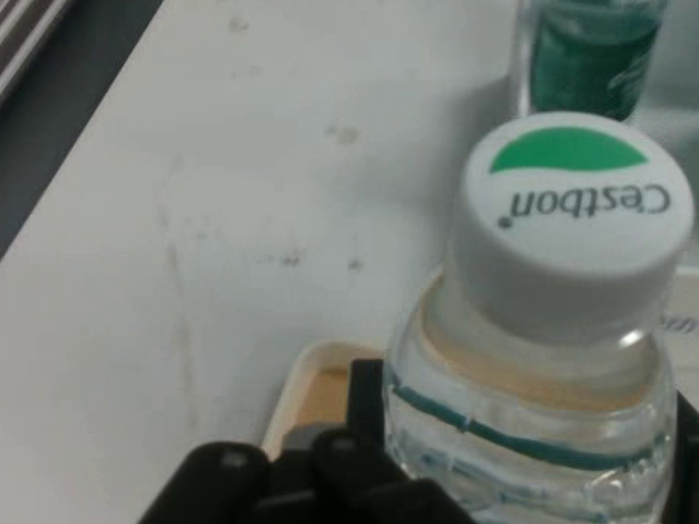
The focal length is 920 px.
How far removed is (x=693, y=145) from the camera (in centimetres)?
53.6

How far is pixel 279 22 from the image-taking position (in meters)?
0.617

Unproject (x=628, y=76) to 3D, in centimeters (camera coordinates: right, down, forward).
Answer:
(14.2, -9.4, 46.9)

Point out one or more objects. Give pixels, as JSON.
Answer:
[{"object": "held bottle", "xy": [545, 377]}]

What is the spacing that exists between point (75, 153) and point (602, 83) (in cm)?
30.9

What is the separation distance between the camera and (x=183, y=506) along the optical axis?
119 mm

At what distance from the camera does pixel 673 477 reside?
15.0 centimetres

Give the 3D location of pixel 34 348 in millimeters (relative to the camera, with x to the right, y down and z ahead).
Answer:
(-163, 44, 480)

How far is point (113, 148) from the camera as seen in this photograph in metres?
0.559

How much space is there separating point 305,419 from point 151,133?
219 mm

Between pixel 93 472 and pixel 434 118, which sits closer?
pixel 93 472

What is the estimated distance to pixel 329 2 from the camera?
62.6 centimetres

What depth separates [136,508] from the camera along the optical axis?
16.93 inches

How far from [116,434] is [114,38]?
54.3cm

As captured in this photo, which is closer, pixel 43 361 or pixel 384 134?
pixel 43 361

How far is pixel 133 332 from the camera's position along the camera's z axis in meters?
0.483

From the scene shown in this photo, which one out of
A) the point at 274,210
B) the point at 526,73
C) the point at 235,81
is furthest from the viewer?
the point at 235,81

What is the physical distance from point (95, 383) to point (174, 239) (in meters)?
0.093
